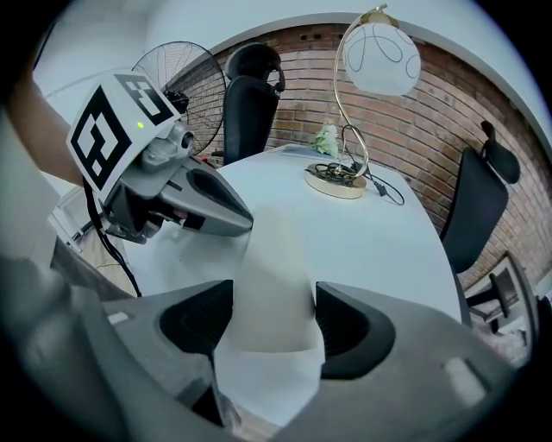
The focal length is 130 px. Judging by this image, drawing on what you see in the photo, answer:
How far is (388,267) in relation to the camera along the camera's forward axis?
5.41 inches

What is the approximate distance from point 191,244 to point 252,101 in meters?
0.447

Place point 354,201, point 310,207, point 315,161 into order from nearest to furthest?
point 310,207 → point 354,201 → point 315,161

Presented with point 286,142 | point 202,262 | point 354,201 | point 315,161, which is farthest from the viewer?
point 286,142

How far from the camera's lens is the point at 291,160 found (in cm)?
43.5

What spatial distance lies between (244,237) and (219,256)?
41mm

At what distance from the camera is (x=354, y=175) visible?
0.795 ft

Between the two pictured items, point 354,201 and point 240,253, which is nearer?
point 240,253

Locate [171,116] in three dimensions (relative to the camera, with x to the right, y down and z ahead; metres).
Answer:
(-0.095, -0.094, 0.082)

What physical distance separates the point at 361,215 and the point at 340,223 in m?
0.061

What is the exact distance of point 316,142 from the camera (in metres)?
0.494

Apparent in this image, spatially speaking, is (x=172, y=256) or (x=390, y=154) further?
(x=390, y=154)

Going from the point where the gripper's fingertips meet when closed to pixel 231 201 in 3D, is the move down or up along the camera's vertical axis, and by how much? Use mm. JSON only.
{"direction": "up", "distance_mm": 74}

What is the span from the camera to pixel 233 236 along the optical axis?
5.96 inches

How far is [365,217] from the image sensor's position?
213 millimetres

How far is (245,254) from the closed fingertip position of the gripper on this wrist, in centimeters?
4.5

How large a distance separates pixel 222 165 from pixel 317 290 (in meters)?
1.372

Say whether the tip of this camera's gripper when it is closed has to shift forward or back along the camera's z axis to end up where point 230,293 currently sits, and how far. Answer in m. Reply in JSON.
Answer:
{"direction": "back", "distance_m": 0.019}

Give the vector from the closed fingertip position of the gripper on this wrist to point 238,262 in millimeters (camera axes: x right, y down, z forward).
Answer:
(-34, -4, 36)

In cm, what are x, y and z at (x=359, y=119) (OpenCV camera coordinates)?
(41.0, -48.2, 47.8)

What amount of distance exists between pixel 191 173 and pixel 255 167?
28.2 cm

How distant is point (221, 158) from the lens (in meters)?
1.143

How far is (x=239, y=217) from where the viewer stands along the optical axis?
140 mm

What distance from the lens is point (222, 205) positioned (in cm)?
12.9

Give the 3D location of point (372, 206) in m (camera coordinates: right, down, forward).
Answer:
(0.209, -0.026, 0.242)

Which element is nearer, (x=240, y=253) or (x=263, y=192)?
(x=240, y=253)

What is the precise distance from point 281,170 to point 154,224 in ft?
1.055
